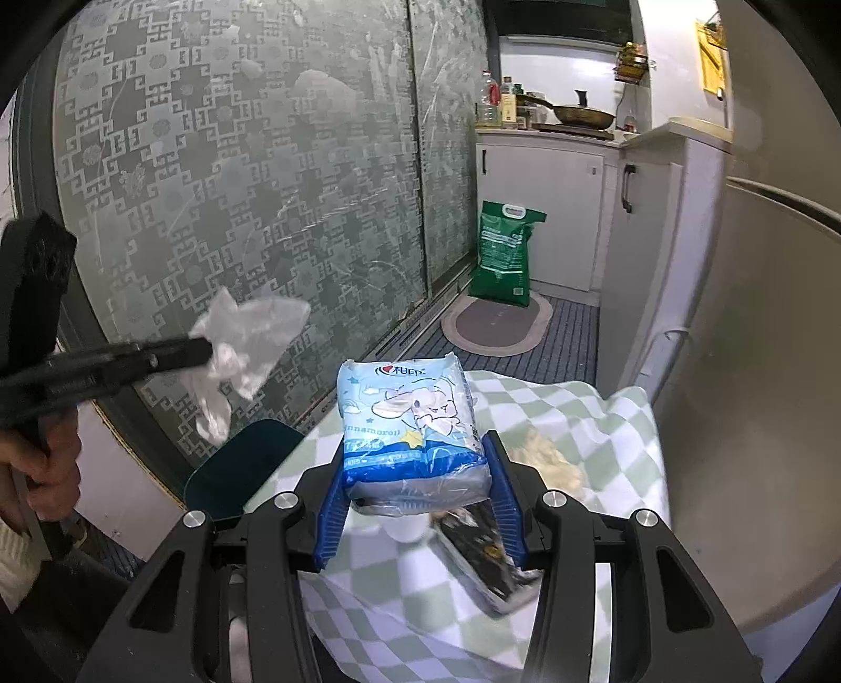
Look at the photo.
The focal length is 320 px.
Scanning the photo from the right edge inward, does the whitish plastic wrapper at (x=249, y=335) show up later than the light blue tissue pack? yes
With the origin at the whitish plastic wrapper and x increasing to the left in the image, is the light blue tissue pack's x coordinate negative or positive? negative
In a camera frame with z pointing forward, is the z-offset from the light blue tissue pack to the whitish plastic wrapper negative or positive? positive
